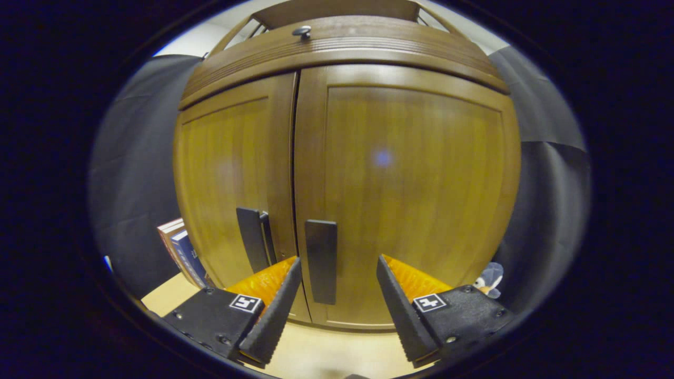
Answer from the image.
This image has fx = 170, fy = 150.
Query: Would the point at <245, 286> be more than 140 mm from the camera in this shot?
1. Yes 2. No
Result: 2
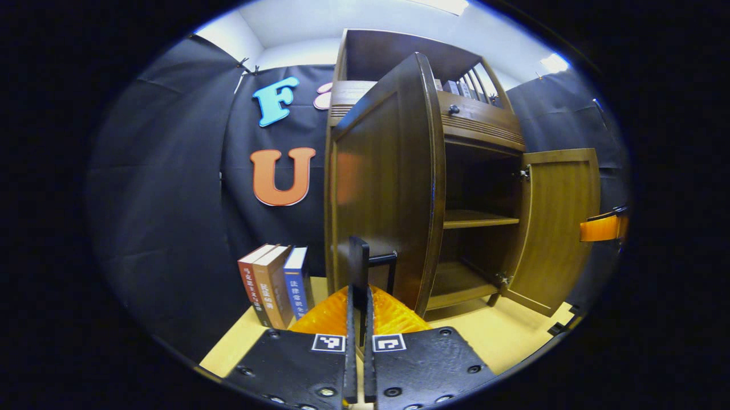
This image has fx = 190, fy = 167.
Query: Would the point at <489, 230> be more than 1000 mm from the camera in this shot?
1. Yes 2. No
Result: 2
